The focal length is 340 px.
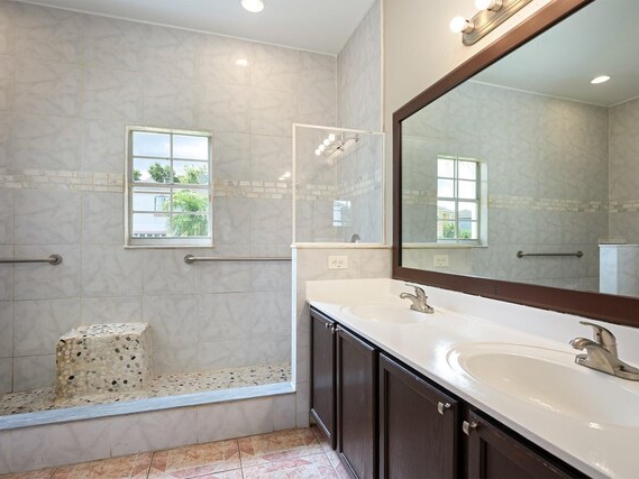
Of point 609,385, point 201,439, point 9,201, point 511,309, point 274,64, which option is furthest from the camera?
point 274,64

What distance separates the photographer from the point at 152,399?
2.01m

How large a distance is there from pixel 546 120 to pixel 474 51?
19.8 inches

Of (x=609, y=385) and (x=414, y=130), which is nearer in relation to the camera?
(x=609, y=385)

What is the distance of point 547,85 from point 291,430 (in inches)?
85.9

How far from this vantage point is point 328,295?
2.05 m

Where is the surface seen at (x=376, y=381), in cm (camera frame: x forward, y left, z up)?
(122, -21, -52)

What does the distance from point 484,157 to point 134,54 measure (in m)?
2.79

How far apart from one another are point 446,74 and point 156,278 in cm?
253

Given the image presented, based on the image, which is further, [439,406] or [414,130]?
[414,130]

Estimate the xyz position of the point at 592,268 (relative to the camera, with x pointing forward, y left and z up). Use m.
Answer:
(1.04, -0.86, -0.09)

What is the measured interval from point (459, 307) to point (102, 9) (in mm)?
3289

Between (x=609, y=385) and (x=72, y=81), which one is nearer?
(x=609, y=385)

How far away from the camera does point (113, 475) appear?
1.71m

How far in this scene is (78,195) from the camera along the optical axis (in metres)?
2.63

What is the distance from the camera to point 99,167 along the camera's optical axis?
2.68 metres

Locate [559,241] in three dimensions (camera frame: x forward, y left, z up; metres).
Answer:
(1.17, -0.85, -0.01)

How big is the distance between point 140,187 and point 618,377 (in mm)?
3081

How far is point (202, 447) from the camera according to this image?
1.92m

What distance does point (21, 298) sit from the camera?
99.9 inches

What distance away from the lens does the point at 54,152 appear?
2593mm

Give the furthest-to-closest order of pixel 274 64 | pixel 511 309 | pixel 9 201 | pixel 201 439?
1. pixel 274 64
2. pixel 9 201
3. pixel 201 439
4. pixel 511 309

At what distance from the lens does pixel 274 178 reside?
3037 mm
